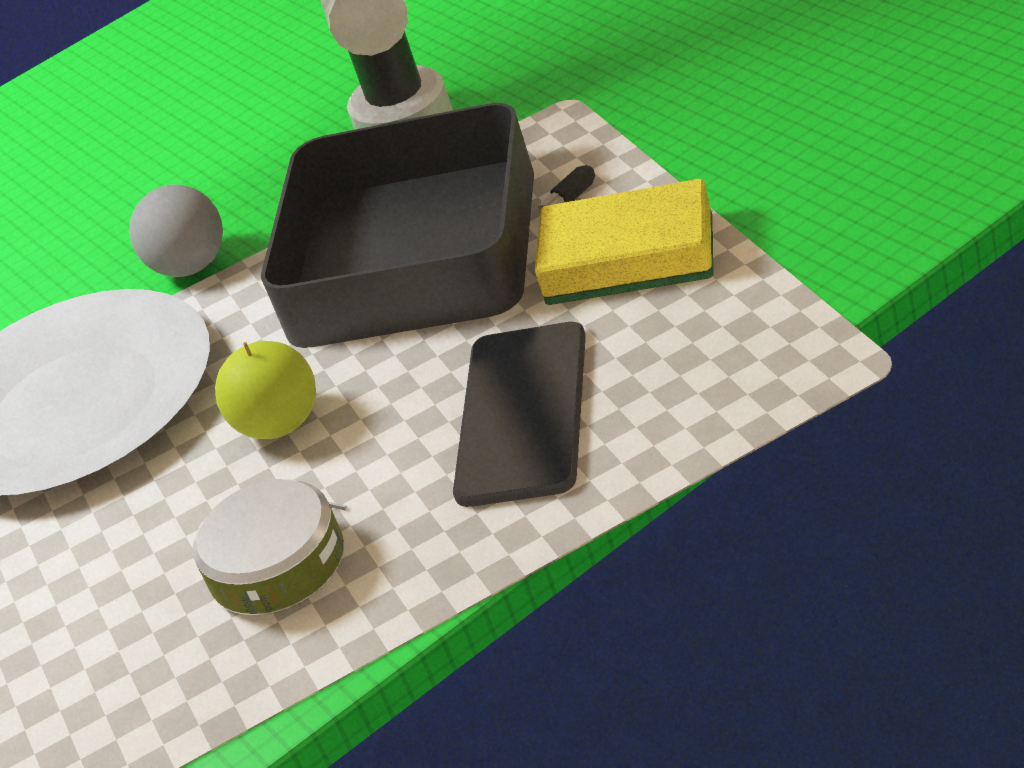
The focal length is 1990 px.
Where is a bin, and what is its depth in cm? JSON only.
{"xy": [400, 220], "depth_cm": 142.9}
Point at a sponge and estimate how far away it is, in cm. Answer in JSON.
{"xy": [625, 242], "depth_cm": 129.0}
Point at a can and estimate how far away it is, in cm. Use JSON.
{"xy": [268, 546], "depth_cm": 114.7}
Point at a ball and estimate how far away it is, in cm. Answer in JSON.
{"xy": [176, 230], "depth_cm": 140.6}
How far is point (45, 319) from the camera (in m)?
1.43
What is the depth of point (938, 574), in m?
2.31
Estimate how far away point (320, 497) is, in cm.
117.0
